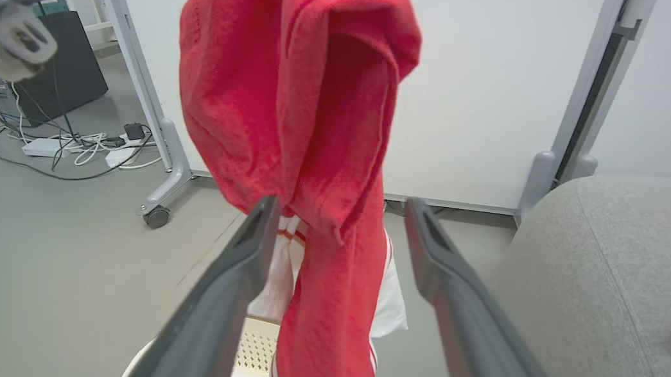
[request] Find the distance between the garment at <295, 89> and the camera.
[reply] Close to 93 millimetres.
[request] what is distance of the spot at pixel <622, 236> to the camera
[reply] Estimated at 297 millimetres.
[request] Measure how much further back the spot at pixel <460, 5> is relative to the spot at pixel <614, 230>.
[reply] Depth difference is 231 millimetres.
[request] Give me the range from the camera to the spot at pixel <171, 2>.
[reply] Maybe 677 millimetres.
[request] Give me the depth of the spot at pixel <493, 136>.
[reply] 655 millimetres or so.
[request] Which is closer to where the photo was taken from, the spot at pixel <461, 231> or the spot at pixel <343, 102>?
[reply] That's the spot at pixel <343, 102>.
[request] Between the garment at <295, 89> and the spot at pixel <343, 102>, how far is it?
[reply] The distance is about 19 millimetres.
